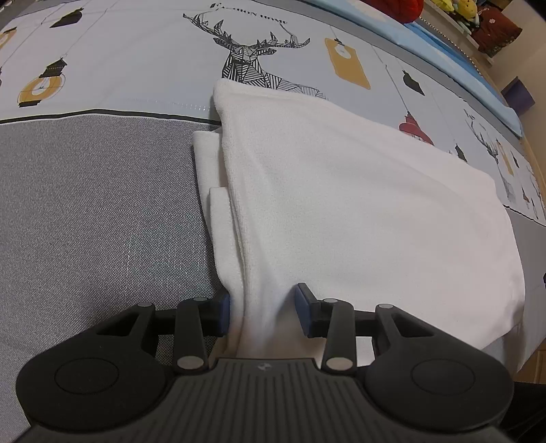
1. Tell me if point (230, 431) is farther away than the folded white garment at (341, 204).
No.
2. Tell me if point (402, 171) is farther away than point (112, 177).
Yes.
3. Tell me if point (206, 196) is farther away than point (373, 140).
No.
4. Tell me if point (281, 309) is farther away than point (403, 228).
No.
5. Please verify whether the lens is less than 9 cm from the sheet at (364, 216).
No.
6. Distance of point (230, 431) relative to point (373, 140)?
24.9 cm
